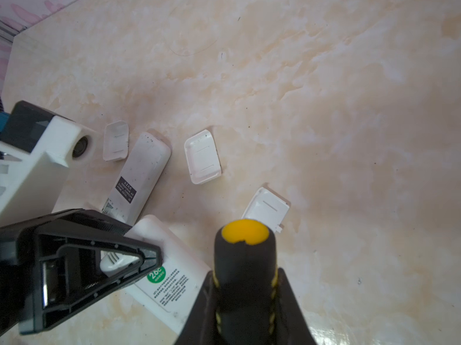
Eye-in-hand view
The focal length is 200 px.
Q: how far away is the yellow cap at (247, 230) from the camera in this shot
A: The yellow cap at (247, 230) appears at a camera distance of 7.8 centimetres.
